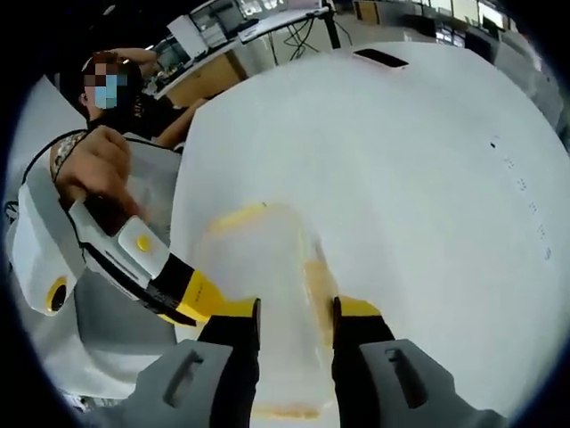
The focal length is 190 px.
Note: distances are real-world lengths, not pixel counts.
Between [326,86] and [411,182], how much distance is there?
266mm

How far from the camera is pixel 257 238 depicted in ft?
0.758

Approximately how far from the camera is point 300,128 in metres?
0.283

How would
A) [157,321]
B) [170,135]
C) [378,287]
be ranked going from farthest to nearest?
[170,135]
[157,321]
[378,287]

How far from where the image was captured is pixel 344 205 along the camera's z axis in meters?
0.211

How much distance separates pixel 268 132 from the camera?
0.303 meters

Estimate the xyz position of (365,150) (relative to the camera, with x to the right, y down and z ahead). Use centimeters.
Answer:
(9.9, -9.0, 22.9)

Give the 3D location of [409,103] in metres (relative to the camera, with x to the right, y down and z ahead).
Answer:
(0.204, -0.197, 0.237)

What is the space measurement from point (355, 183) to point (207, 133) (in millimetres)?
359

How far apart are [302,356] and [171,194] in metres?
0.400

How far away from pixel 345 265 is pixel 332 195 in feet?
0.273

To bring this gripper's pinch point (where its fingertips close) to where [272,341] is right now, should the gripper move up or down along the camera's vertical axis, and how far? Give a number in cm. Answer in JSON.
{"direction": "down", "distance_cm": 8.3}

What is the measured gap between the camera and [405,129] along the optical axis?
0.221m

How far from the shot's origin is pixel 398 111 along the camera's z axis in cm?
23.8

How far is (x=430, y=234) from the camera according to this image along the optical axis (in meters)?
0.165

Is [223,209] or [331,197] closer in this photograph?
[331,197]

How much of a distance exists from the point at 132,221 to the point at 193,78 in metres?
1.954

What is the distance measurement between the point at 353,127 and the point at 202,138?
33.4 centimetres

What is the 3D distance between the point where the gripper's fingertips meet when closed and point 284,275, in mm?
78

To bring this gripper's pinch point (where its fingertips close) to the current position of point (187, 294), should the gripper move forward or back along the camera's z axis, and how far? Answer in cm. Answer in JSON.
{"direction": "back", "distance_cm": 4.4}

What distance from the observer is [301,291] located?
190 millimetres

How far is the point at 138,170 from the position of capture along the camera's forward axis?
0.986 feet

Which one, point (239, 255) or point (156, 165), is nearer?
point (239, 255)

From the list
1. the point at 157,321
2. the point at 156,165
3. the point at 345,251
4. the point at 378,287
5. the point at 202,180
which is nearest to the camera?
the point at 378,287

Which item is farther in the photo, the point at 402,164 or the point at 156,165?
the point at 156,165

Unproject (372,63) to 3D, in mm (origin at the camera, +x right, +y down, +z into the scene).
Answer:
(198, -376, 316)

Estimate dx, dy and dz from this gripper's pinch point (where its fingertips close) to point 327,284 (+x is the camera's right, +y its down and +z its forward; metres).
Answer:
(0.025, 0.015, 0.057)
